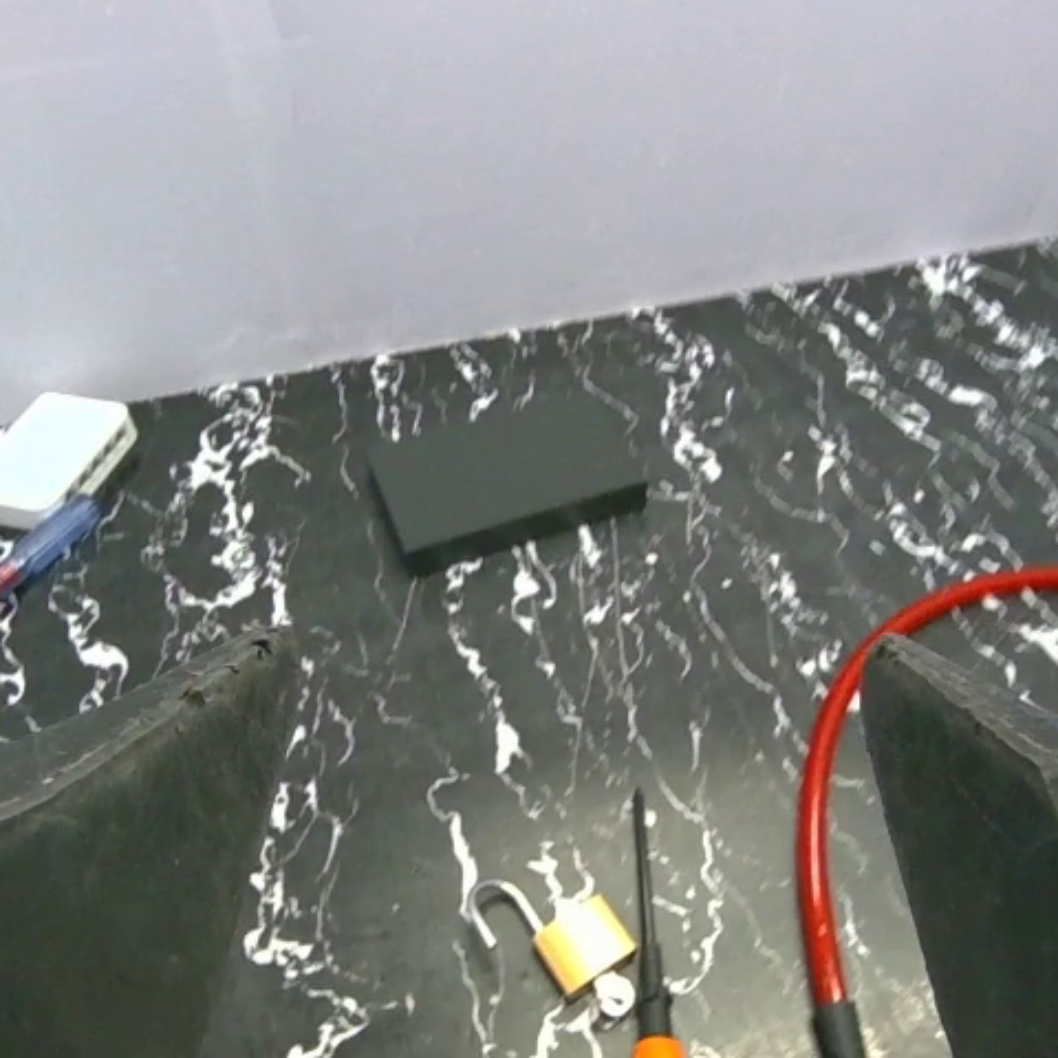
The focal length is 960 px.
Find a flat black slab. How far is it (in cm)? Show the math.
Position in the image: (508, 474)
Edge pixels: (382, 514), (629, 440)
Size in pixels = √((629 - 382)² + (514 - 440)²) = 258 px
Physical size ≈ 16.6 cm
Depth = focal length × physical size / size in pixels = 960 × 16.6 / 258 = 61.8 cm
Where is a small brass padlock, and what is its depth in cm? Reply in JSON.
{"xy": [583, 948], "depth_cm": 42.1}
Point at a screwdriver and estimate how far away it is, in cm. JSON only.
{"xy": [5, 587], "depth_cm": 56.3}
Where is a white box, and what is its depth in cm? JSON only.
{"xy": [49, 457], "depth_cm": 61.9}
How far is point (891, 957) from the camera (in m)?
0.43
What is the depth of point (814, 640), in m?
0.55
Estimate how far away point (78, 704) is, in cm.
51.7
